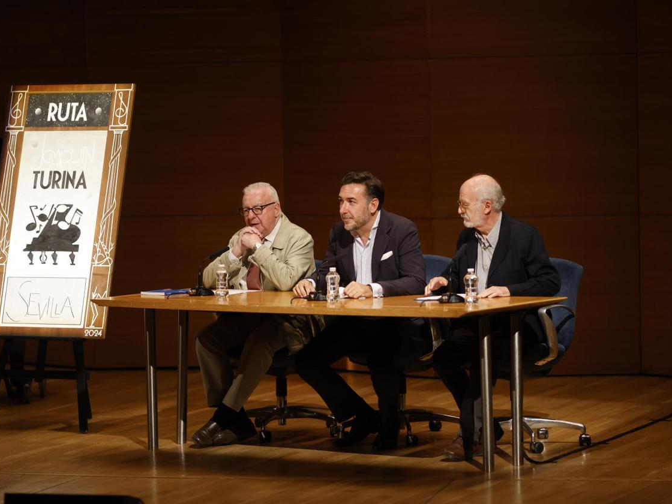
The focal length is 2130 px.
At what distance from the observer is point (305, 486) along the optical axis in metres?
8.76

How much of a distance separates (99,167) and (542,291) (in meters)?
2.82

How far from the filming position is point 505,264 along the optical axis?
9819 mm

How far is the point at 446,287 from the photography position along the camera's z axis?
32.8ft

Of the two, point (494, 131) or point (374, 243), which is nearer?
point (374, 243)

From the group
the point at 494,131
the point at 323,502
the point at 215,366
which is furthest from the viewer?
the point at 494,131

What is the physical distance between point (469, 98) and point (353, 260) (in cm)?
328

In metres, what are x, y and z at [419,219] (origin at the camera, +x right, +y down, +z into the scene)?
(0.54, -0.21, 13.80)

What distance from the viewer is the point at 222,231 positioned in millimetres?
14782

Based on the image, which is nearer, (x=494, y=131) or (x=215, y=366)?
(x=215, y=366)

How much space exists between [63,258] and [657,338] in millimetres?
4229

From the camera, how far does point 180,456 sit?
32.5ft

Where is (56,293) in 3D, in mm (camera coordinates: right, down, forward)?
(-1475, 220, 11242)

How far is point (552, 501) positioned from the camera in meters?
8.13

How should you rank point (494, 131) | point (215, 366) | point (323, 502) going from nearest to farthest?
point (323, 502), point (215, 366), point (494, 131)

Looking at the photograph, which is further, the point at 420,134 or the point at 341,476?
the point at 420,134

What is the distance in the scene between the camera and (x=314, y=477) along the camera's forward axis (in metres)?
9.09

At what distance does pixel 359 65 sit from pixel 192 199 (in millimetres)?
1604

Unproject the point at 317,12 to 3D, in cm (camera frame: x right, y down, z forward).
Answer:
(-13, -160, 1424)

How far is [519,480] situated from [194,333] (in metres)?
6.53

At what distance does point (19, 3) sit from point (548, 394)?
4.82 m

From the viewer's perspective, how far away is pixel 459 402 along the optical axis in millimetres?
9456

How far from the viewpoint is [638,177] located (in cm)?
1349
